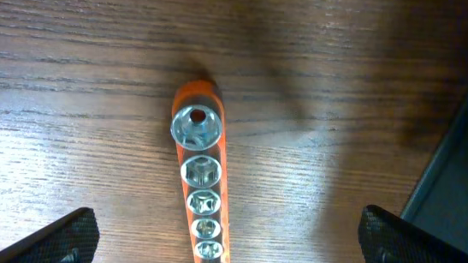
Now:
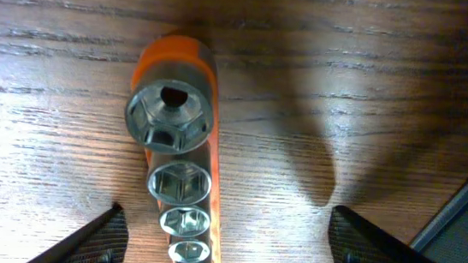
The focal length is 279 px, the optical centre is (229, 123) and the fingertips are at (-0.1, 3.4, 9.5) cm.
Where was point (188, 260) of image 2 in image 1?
[205, 237]
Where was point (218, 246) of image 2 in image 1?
[227, 234]
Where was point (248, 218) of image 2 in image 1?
[250, 215]
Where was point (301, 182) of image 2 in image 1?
[289, 184]
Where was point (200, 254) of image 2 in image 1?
[213, 231]
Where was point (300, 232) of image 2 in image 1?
[293, 229]
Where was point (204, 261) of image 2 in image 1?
[216, 238]
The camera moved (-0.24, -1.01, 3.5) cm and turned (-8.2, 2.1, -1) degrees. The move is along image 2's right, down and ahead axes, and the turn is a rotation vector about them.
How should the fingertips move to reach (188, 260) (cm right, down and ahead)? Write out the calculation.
Match in image 1: (205, 237)
Lens distortion: small
Without the rotation = (205, 237) rotated by (8.2, -2.1, 1) degrees = (194, 193)
Disparity in y = 193 − 260 = -67 px
Pixels from centre = 193 − 123 = 70 px
Depth = (focal length × move down − pixels from centre × move ahead) ÷ disparity = (279 × (-1.01) − 70 × 3.5) ÷ (-67) = (-281.79 − 245) ÷ (-67) = -526.79 ÷ (-67) = 7.9 cm
Right of the camera = (x − centre x) × depth ÷ focal length = (188 − 229) × 7.9 ÷ 279 = -1.2 cm
Down from the camera = (y − centre y) × depth ÷ focal length = (260 − 123) × 7.9 ÷ 279 = 3.9 cm
Offset = (right, down, depth) − fingertips = (-1.2, 3.9, 7.9) − (-0.1, 3.4, 9.5) = (-1.1, 0.5, -1.6) cm
Between the fingers? yes
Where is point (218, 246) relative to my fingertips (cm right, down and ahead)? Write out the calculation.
Match in image 1: (227, 234)
Lens distortion: small
Without the rotation = (227, 234) rotated by (8.2, -2.1, 1) degrees = (216, 190)
Disparity in y = 190 − 246 = -56 px
Pixels from centre = 190 − 123 = 67 px
Depth = (focal length × move down − pixels from centre × move ahead) ÷ disparity = (279 × (-1.01) − 67 × 3.5) ÷ (-56) = (-281.79 − 234.5) ÷ (-56) = -516.29 ÷ (-56) = 9.2 cm
Right of the camera = (x − centre x) × depth ÷ focal length = (218 − 229) × 9.2 ÷ 279 = -0.4 cm
Down from the camera = (y − centre y) × depth ÷ focal length = (246 − 123) × 9.2 ÷ 279 = 4.1 cm
Offset = (right, down, depth) − fingertips = (-0.4, 4.1, 9.2) − (-0.1, 3.4, 9.5) = (-0.3, 0.7, -0.3) cm
Between the fingers? yes
